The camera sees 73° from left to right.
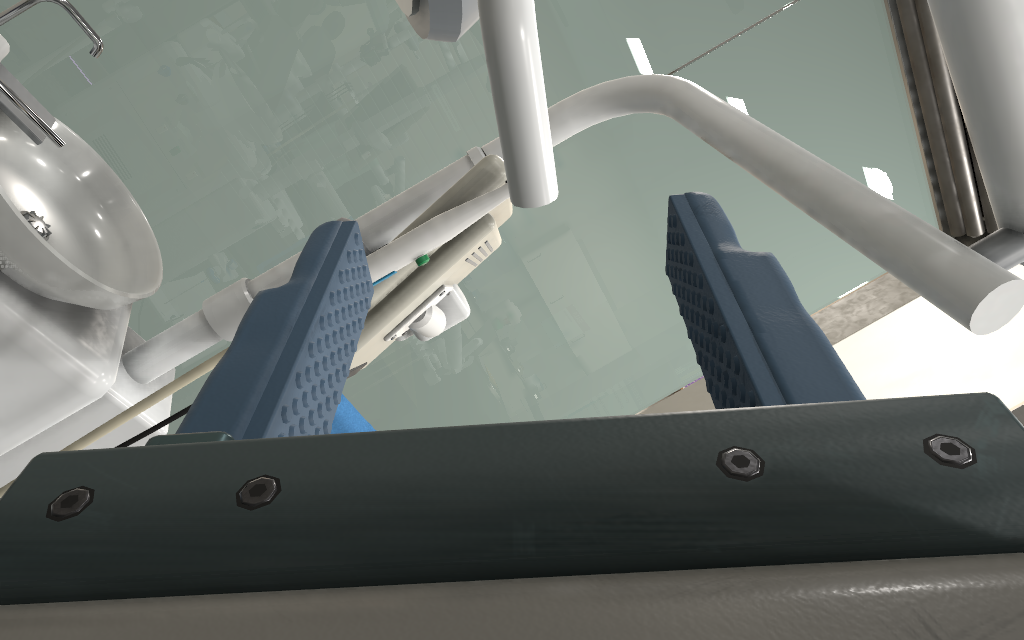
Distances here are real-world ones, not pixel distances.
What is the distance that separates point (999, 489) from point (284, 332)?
0.340ft

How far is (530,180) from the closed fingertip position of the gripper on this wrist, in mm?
86

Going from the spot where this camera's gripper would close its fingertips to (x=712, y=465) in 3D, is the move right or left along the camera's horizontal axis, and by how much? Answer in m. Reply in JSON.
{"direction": "right", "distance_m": 0.020}

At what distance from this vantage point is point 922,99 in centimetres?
174.3

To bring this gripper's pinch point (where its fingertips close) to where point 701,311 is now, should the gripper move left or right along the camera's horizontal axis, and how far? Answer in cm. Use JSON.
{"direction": "right", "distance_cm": 3.5}

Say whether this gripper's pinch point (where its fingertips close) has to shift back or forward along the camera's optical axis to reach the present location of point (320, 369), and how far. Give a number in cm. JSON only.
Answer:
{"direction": "back", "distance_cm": 3.9}

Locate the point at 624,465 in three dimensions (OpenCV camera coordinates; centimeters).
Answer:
(1.2, 1.5, 7.2)

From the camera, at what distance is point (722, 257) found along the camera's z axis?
0.421 ft

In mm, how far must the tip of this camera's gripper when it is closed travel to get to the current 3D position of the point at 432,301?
603

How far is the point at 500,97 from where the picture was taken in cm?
22.9

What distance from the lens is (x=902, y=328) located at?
73.05 inches

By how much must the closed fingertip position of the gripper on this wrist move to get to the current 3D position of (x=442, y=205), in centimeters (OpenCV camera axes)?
(-6.4, -8.6, 46.2)

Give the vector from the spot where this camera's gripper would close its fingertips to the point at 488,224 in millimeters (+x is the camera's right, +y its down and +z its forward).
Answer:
(-23, -74, 498)

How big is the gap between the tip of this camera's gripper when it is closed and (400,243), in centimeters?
44.1

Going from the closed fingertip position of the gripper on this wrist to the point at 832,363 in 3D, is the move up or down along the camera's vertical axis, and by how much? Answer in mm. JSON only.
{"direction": "down", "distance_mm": 24}

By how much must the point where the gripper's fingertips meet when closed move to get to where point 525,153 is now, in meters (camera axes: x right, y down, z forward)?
(0.004, -0.040, 0.074)

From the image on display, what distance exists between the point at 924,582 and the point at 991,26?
51.9 cm

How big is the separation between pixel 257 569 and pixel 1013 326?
2341 millimetres

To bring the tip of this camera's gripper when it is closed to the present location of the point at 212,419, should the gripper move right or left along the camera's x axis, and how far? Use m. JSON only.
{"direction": "left", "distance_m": 0.045}

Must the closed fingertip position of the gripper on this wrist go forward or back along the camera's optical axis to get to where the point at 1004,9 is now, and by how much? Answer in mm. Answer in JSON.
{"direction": "forward", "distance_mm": 274}
